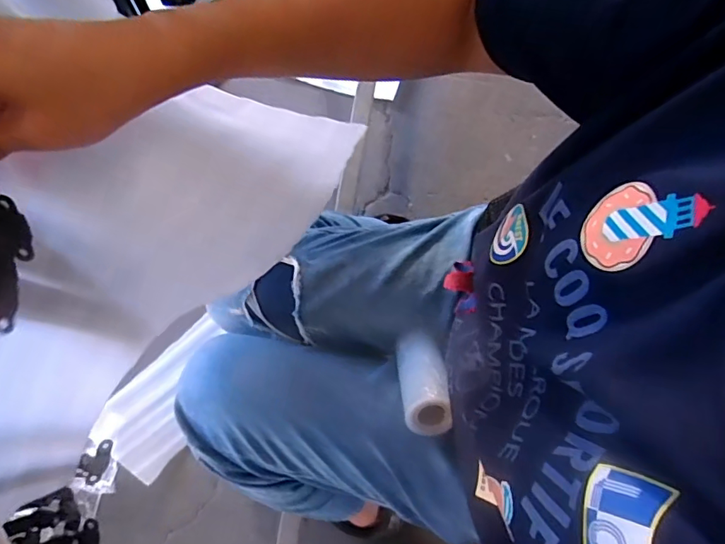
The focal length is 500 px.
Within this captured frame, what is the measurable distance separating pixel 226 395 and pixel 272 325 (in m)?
0.07

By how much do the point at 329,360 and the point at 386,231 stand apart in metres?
0.14

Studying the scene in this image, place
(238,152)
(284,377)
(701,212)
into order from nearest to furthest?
(701,212) < (238,152) < (284,377)

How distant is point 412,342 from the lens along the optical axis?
0.50 meters

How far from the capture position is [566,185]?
0.870ft

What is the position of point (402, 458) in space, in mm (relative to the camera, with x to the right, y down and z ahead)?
(37, 173, 461)

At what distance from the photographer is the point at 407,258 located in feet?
1.59

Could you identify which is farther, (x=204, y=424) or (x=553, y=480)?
(x=204, y=424)

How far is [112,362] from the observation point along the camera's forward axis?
343 millimetres

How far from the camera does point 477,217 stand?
514 mm

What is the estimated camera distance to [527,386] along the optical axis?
298mm

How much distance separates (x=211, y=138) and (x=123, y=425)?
658mm

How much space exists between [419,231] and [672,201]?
32.2 centimetres

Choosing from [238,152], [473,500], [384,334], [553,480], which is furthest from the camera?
[384,334]

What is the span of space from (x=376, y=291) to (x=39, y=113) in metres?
0.32

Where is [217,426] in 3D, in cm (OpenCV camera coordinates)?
(-13.1, 13.9, 44.8)

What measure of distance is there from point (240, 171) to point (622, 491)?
25.4 cm

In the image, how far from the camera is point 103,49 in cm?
21.9

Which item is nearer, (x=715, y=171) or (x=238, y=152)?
(x=715, y=171)

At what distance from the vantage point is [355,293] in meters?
0.47

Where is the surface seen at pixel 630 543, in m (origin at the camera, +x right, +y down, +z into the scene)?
(0.097, 0.098, 0.180)

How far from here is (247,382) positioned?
442mm

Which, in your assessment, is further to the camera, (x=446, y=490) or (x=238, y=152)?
(x=446, y=490)
